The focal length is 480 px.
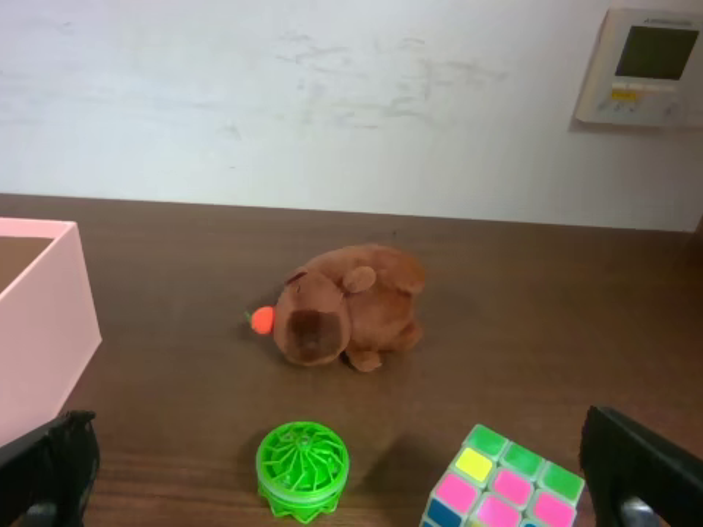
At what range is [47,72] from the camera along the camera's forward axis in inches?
20.94

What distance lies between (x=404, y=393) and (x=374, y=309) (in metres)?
0.07

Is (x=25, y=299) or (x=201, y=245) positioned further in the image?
(x=201, y=245)

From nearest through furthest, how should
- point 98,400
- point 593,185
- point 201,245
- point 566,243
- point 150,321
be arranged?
point 98,400, point 150,321, point 201,245, point 566,243, point 593,185

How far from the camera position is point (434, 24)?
1.796ft

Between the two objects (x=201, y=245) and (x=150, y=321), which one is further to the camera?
(x=201, y=245)

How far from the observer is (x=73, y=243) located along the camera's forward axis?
314 millimetres

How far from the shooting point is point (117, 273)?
44.8 cm

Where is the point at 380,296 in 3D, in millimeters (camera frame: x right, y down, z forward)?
(20, 24, 345)

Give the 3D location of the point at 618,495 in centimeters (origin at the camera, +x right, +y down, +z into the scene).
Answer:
(4.7, 4.1, 8.5)

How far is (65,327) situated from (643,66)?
65.6 cm

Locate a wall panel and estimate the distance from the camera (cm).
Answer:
(661, 66), 57.4 cm

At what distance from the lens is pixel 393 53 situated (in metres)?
0.56

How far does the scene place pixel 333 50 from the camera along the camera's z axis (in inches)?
21.90

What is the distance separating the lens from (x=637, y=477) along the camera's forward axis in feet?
0.26

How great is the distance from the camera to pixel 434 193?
65.3cm

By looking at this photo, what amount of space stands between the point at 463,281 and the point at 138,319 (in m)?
0.32

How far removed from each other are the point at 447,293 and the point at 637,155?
376 mm
